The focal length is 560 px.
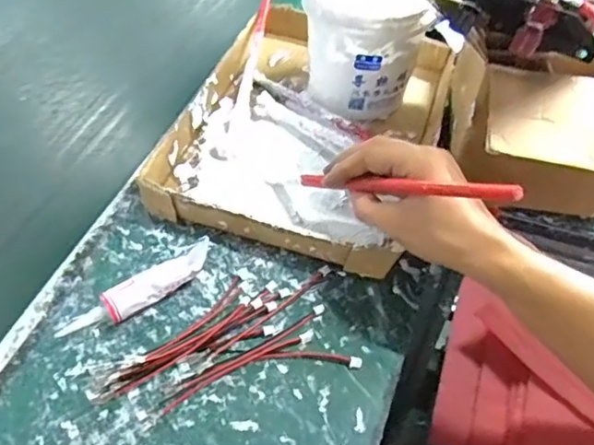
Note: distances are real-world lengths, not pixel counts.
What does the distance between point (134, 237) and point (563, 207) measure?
0.379m

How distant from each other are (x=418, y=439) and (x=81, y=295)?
2.783ft

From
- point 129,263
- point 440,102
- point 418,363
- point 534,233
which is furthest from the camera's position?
point 418,363

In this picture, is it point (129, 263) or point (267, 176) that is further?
point (267, 176)

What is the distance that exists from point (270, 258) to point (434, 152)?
166 millimetres

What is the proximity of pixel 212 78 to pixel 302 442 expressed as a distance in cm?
36.7

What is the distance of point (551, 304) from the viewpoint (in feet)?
1.161

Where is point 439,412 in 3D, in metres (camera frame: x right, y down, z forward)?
(0.229, 0.306, 0.893)

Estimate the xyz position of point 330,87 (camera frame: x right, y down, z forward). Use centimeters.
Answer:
(3.4, -13.6, 56.8)

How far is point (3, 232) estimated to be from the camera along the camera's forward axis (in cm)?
165.5

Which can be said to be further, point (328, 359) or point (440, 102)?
point (440, 102)

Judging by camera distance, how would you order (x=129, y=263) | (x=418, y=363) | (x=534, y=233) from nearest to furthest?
(x=129, y=263), (x=534, y=233), (x=418, y=363)

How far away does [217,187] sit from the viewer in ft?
1.705

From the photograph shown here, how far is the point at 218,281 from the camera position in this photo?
0.456 m

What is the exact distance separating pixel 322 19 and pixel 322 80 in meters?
0.069

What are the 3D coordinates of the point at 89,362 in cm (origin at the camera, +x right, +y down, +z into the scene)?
(-15.4, 10.4, 40.9)

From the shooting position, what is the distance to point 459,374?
904 mm

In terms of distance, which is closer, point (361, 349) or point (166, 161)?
point (361, 349)

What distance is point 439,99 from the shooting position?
594 mm

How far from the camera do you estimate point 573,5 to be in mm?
355

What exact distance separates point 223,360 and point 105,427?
0.092 m

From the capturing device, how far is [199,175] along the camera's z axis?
0.527 meters

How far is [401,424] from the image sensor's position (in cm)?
110.1
